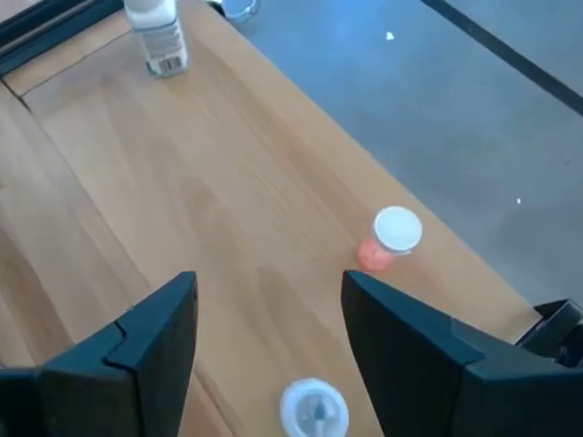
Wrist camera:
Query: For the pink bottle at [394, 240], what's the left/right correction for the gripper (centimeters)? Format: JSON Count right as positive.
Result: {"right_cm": 7.6}
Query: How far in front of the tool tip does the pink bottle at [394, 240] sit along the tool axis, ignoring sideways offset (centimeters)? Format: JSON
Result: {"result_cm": 10.5}
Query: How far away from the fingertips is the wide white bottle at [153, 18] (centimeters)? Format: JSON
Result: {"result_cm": 26.7}
